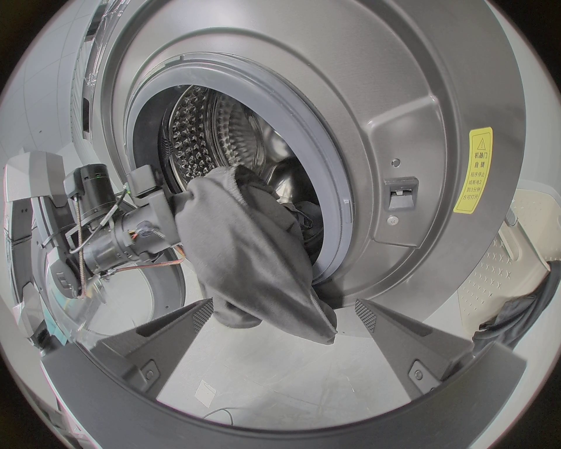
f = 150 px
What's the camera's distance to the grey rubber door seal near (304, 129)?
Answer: 7.2 cm
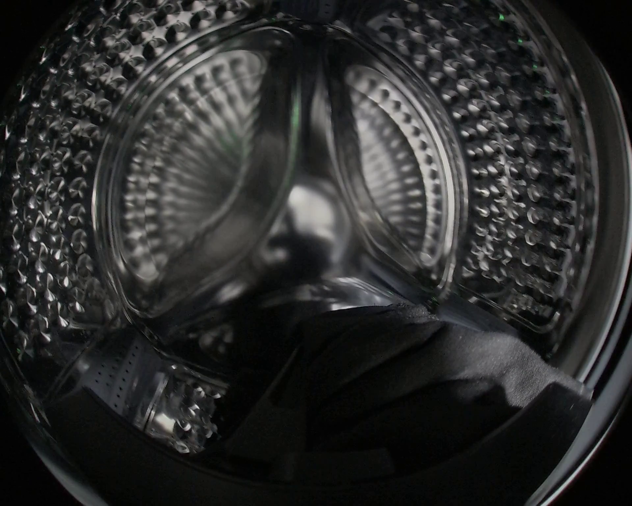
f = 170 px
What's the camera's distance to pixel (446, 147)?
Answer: 18.6 cm
